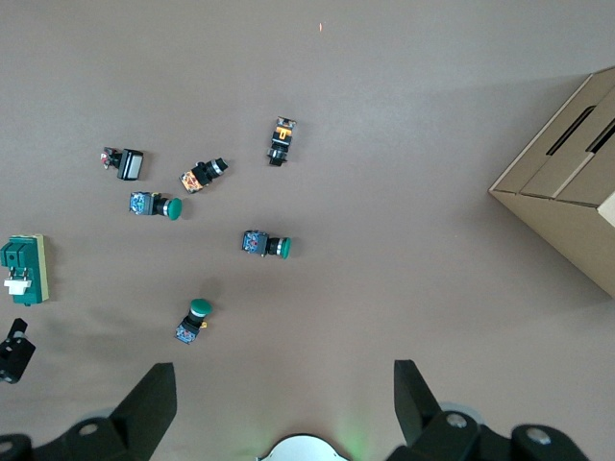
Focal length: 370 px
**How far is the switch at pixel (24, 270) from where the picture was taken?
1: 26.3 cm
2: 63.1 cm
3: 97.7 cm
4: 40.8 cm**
2

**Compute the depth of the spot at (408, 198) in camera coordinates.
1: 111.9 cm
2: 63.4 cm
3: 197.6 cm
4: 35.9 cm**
2

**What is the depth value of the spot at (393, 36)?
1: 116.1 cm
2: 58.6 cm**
2

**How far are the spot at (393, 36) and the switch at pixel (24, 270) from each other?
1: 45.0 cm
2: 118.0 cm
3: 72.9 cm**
3

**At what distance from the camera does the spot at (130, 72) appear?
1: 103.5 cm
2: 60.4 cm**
2

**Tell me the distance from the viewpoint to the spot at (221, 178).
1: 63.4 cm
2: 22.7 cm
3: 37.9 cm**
1

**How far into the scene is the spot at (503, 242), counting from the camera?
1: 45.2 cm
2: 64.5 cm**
2

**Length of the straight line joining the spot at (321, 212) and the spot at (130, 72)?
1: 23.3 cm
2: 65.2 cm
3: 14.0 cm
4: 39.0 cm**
4

